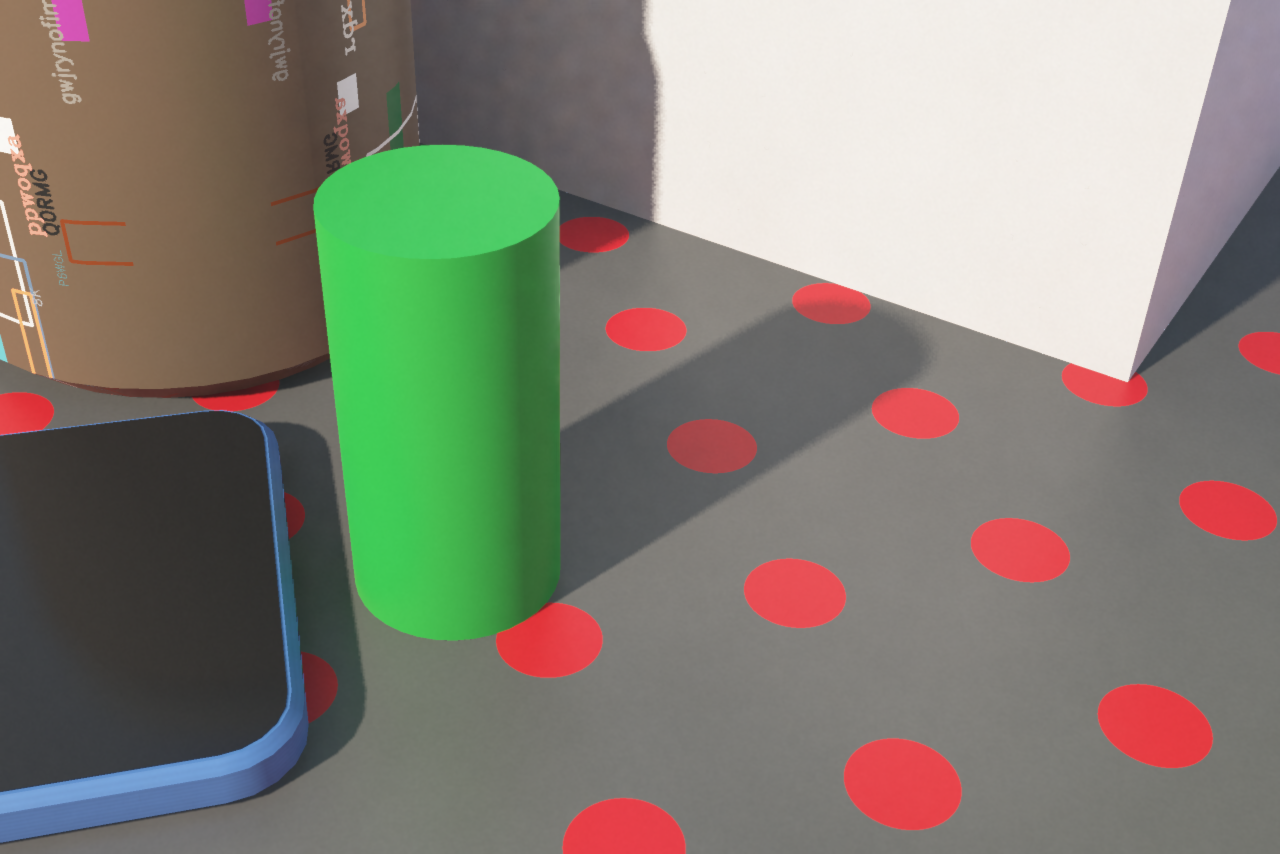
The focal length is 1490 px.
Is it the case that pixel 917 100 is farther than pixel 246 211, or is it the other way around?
pixel 917 100

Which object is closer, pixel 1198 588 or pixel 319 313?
pixel 1198 588

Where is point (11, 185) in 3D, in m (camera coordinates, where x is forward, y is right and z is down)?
(0.229, -0.096, -0.037)

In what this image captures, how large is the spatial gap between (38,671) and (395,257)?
7.3 cm

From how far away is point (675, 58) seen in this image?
29.0 centimetres

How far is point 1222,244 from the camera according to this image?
1.016 ft

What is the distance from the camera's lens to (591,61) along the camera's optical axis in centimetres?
30.2

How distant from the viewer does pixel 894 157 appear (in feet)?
0.898

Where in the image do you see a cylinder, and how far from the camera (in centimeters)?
[446, 383], 18.6 centimeters

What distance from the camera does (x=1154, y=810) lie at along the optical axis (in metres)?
0.190

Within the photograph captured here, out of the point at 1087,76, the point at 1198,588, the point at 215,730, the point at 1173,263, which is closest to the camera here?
the point at 215,730

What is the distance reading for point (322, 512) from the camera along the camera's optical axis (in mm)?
233

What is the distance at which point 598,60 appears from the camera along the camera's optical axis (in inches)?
11.83

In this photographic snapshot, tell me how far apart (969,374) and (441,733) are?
123mm

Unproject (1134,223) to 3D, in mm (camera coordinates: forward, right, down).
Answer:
(254, 84, -35)

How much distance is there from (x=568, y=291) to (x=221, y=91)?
8.6cm

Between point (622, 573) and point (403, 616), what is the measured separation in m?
0.034

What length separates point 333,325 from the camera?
0.620 ft
